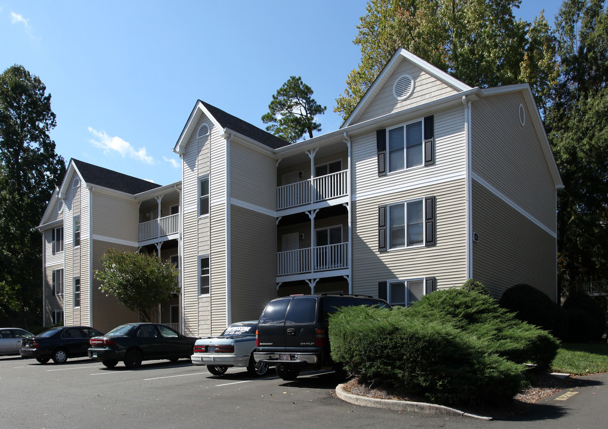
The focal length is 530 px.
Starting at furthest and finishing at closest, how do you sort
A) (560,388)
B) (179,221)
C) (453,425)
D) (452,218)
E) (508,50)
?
(508,50) > (179,221) > (452,218) > (560,388) > (453,425)

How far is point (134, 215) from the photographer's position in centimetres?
3117

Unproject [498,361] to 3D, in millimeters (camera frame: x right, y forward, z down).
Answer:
(3190, 8625, 2408)

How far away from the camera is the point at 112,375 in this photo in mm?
15031

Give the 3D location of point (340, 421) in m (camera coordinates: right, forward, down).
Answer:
(0.56, 8.11, 3.19)

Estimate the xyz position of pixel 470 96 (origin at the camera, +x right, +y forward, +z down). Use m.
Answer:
(5.67, 17.92, -4.03)

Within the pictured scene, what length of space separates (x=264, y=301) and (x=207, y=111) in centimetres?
894

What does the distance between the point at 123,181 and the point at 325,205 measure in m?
16.0

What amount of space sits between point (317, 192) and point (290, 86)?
26.5m

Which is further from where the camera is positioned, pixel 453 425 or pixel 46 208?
pixel 46 208

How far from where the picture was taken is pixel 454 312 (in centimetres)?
1251

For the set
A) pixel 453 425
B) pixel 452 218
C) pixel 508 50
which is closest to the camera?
pixel 453 425

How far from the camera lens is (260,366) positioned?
1380 cm

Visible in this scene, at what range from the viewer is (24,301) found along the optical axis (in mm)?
40719

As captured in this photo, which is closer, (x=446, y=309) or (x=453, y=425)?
(x=453, y=425)

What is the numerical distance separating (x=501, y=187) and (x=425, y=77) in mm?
5188

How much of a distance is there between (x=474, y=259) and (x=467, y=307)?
5.06m

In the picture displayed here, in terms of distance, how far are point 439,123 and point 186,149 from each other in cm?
1207

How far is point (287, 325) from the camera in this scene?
1191 cm

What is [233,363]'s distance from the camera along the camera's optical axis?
13.4 m

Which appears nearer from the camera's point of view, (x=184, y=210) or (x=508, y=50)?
(x=184, y=210)

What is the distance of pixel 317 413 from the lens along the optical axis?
28.7ft

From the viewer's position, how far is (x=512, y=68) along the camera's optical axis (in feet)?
108
